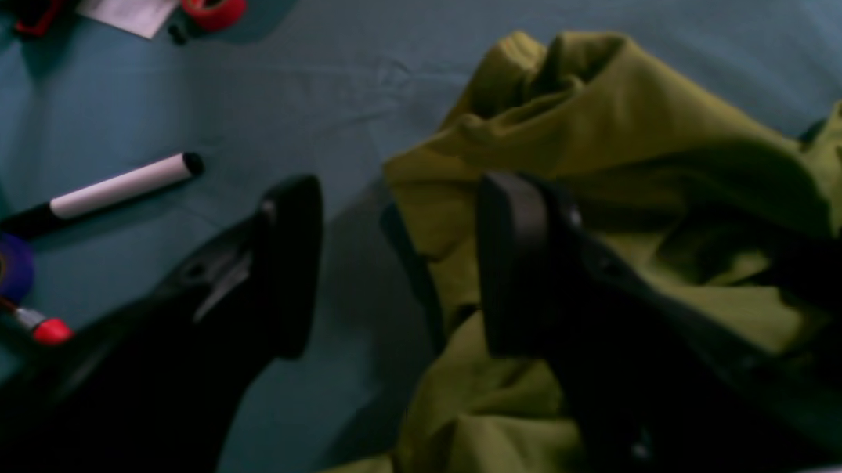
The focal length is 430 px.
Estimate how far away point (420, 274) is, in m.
0.257
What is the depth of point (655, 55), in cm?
28.7
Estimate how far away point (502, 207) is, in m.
0.092
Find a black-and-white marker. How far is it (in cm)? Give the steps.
Position in the image: (48, 216)
Endpoints: (5, 233), (200, 157)
Apparent size = sqrt((200 - 5)**2 + (233 - 157)**2) = 209 px
Actual size ~ 14.2 cm
Depth = focal length * actual size / apparent size = 430 * 14.2 / 209 = 29.2 cm
